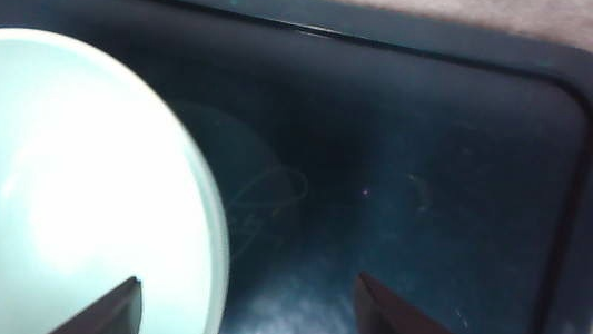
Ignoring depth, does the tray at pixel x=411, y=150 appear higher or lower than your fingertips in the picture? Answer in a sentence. In the picture, the tray at pixel x=411, y=150 appears higher than the fingertips.
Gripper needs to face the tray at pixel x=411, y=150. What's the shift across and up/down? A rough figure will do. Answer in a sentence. It needs 51 millimetres to the right and 21 millimetres up.
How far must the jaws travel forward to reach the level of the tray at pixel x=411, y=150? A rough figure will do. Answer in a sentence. I'd say 45 millimetres.
